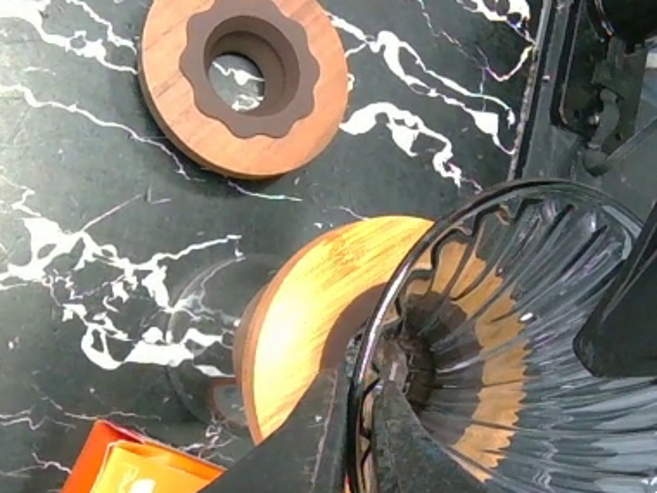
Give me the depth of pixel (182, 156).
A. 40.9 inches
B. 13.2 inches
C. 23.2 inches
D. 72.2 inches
B. 13.2 inches
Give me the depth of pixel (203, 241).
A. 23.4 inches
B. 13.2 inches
B. 13.2 inches
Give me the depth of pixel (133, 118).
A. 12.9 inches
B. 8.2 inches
A. 12.9 inches
